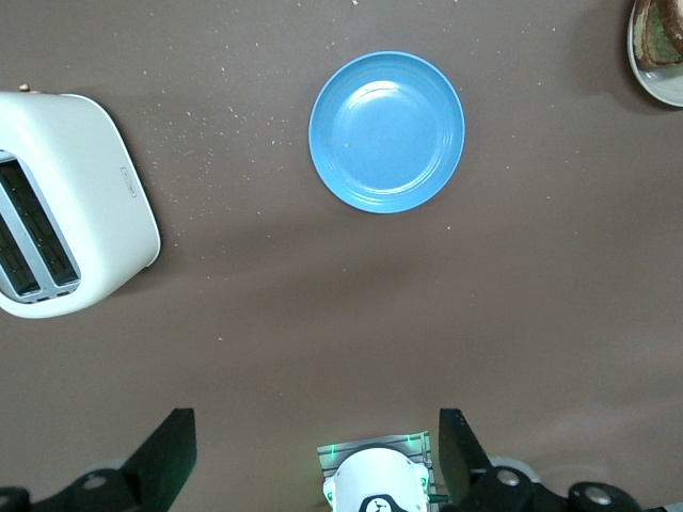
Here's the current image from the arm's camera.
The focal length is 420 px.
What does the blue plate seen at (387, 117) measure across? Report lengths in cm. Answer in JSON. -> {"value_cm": 19.6}
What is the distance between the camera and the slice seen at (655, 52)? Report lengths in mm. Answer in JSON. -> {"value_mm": 495}
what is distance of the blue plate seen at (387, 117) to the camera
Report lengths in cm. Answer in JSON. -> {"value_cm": 53.2}
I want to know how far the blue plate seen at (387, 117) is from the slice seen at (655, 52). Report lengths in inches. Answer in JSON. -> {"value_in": 12.9}
